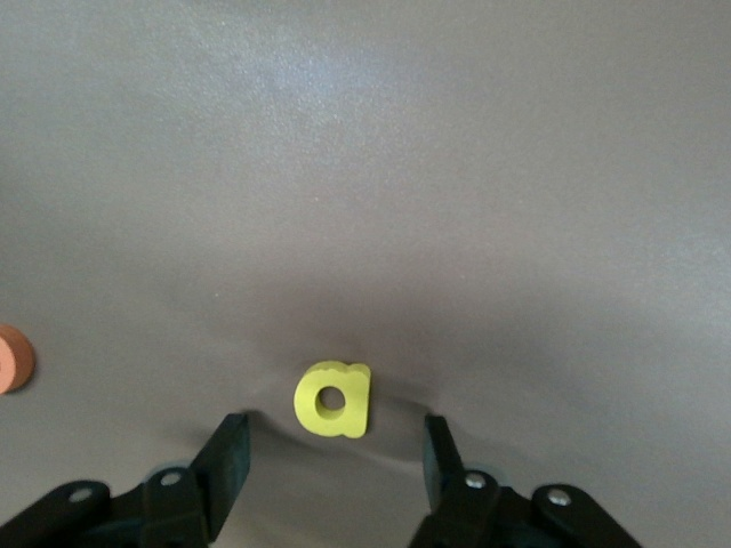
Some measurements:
Q: From this vantage point, how far off is the surface at (x=620, y=276)? Give it in centimeters. A rough figure will do.
A: 15
Q: Farther one, the surface at (x=31, y=216) or the surface at (x=145, y=522)?
A: surface at (x=31, y=216)
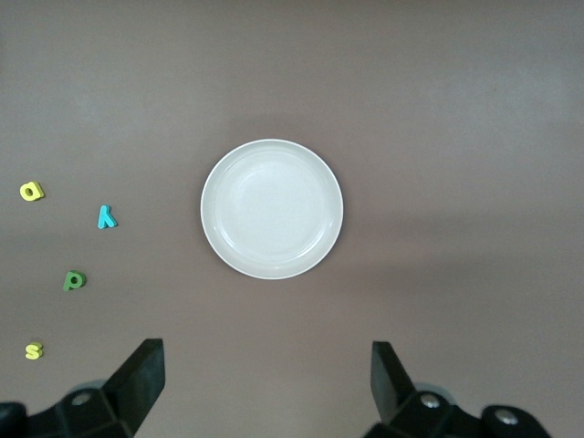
Q: From this vantage point, how far off is the surface at (x=94, y=401)? Give it in centimeters. A rough figure will do.
A: 11
Q: Farther one, the surface at (x=544, y=334) or the surface at (x=408, y=36)?
A: surface at (x=544, y=334)
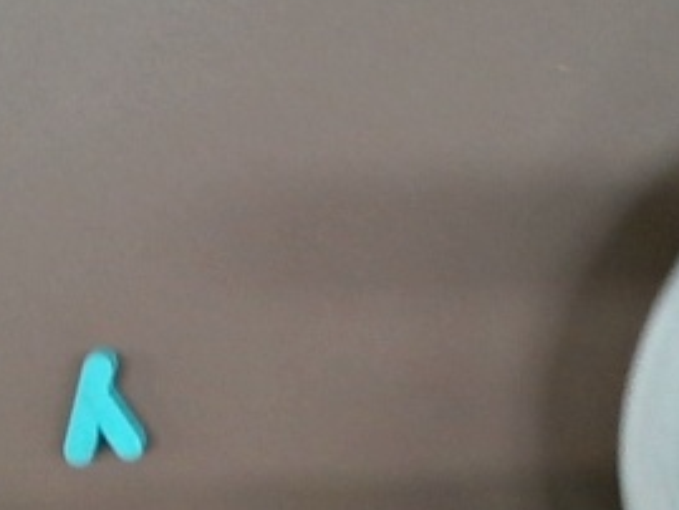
Q: From this vantage point, how far off is the surface at (x=26, y=228)? Give it in centimeters. A rough figure will do.
A: 27
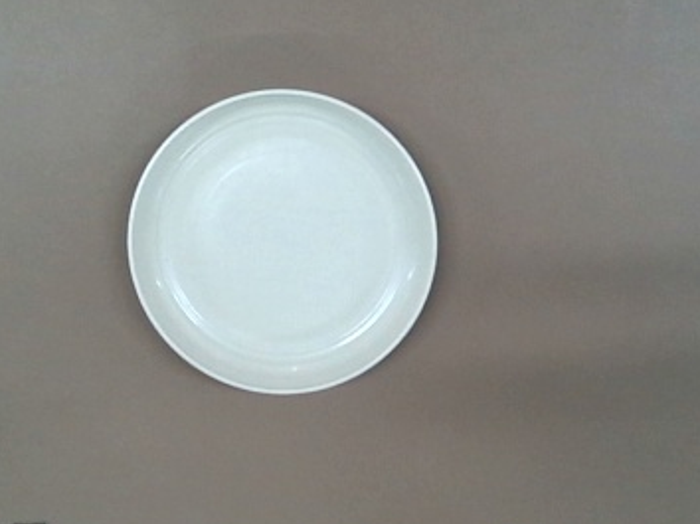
Q: From this vantage point, how far off is the surface at (x=28, y=242)? Give it in centimeters. A rough figure will do.
A: 51
